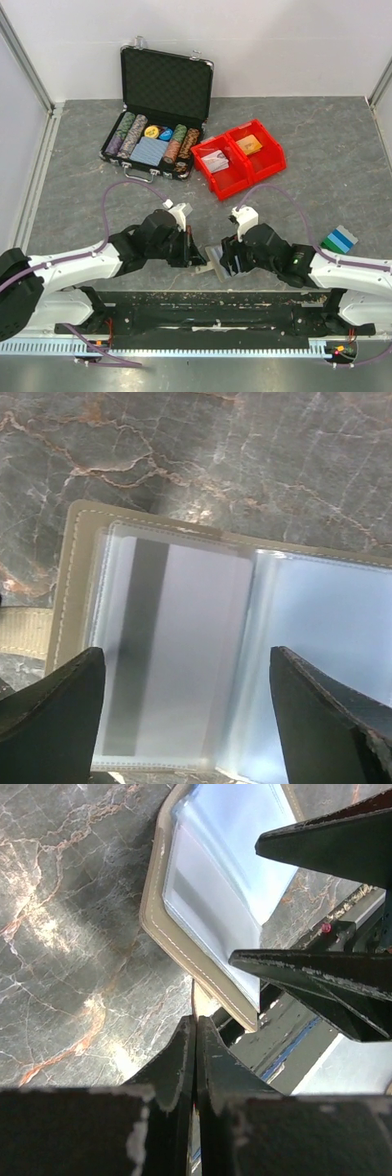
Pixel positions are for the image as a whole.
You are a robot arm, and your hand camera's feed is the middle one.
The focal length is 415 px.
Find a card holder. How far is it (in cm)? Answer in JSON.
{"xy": [347, 635], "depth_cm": 15.9}
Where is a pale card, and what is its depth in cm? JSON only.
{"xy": [179, 635], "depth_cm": 16.3}
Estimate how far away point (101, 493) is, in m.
0.194
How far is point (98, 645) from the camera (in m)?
0.153
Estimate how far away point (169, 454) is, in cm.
18.4
